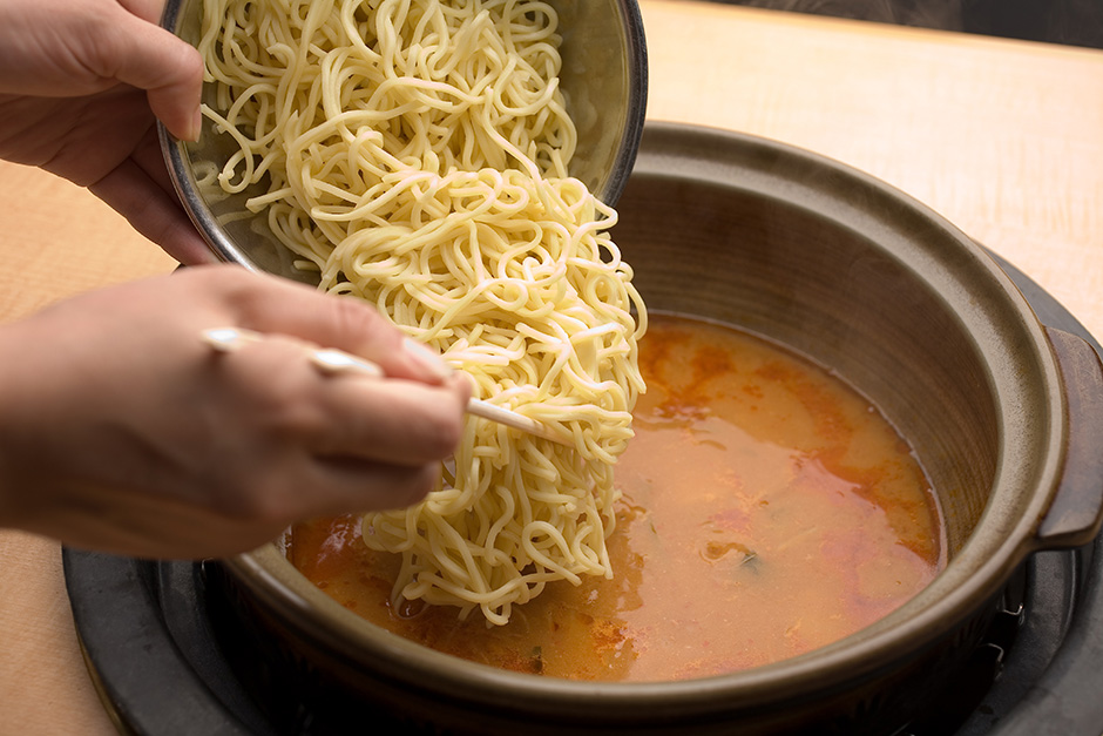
The span of the pot rim at x=800, y=667 from edge to edge is 28.2cm.
Along the camera's viewing axis, the white chopstick at x=373, y=370 is 49.3cm out.
The distance separating the white chopstick at x=373, y=370 and the pot rim at x=800, y=667 is roughly 18.7cm.
The camera's distance to the pot rim at x=800, y=667 comes out to 55.3cm.
